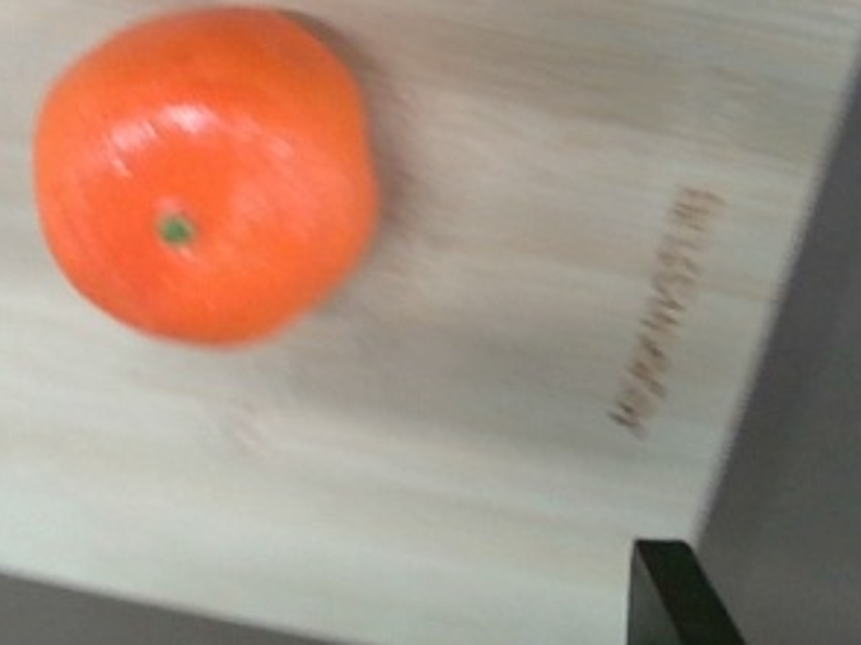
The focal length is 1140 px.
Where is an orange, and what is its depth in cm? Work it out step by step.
Location: (208, 176)
Edge pixels: (36, 204), (371, 154)
Size in pixels = sqrt((371 - 36)^2 + (204 - 154)^2) = 339 px
Actual size ≈ 7.1 cm
Depth = focal length * actual size / size in pixels = 1140 * 7.1 / 339 = 23.9 cm
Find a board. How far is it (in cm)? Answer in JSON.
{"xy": [593, 42], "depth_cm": 26.9}
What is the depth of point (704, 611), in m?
0.13
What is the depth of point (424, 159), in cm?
28.1
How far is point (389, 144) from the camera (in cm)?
28.0
